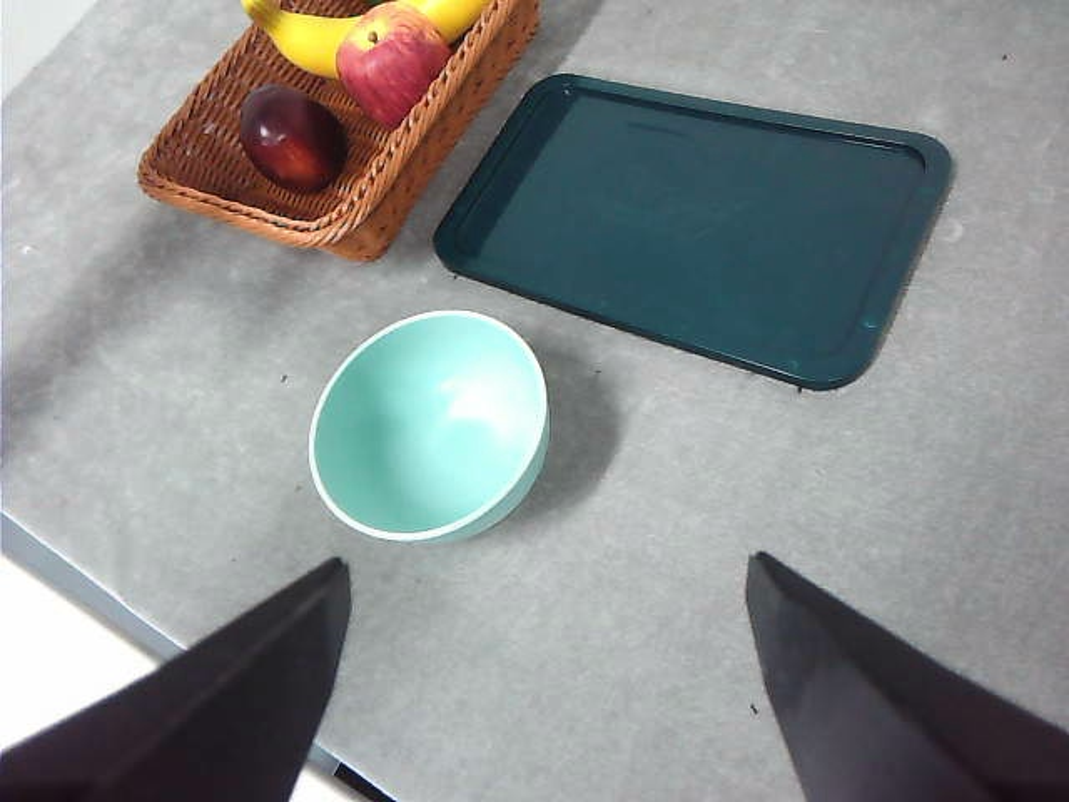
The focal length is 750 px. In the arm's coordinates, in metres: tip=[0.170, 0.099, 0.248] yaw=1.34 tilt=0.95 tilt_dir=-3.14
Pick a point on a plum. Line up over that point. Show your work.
Plum: at (293, 137)
Spot straight below the gripper: (716, 747)
Gap right in the image ≈ -0.222 m
Gap up in the image ≈ 0.353 m
Image right, in the arm's axes = (cos(yaw), sin(yaw)) = (cos(1.34), sin(1.34)) = (0.229, 0.973)
Image up, in the arm's axes = (-sin(yaw), cos(yaw)) = (-0.973, 0.229)
Move = gap right × image right + gap up × image up = -0.222 × (0.229, 0.973) + 0.353 × (-0.973, 0.229) = (-0.394, -0.135) m
Target = tip + move = (0.170, 0.099) + (-0.394, -0.135) = (-0.224, -0.036) m
Distance to move = √((-0.394)² + (-0.135)²) = 0.416 m
Lined up before moving (within 0.02 m)? 0.416 ≥ 0.02, so no
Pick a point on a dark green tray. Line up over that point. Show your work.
Dark green tray: at (694, 219)
Spot straight below the gripper: (716, 747)
Gap right in the image ≈ 0.018 m, ignoring height (the point only appears left of the landing spot because of the viewpoint)
Gap up in the image ≈ 0.273 m
Image right, in the arm's axes = (cos(yaw), sin(yaw)) = (cos(1.34), sin(1.34)) = (0.229, 0.973)
Image up, in the arm's axes = (-sin(yaw), cos(yaw)) = (-0.973, 0.229)
Move = gap right × image right + gap up × image up = 0.018 × (0.229, 0.973) + 0.273 × (-0.973, 0.229) = (-0.262, 0.080) m
Target = tip + move = (0.170, 0.099) + (-0.262, 0.080) = (-0.092, 0.179) m
Distance to move = √((-0.262)² + 0.080²) = 0.274 m
Lined up before moving (within 0.02 m)? 0.274 ≥ 0.02, so no
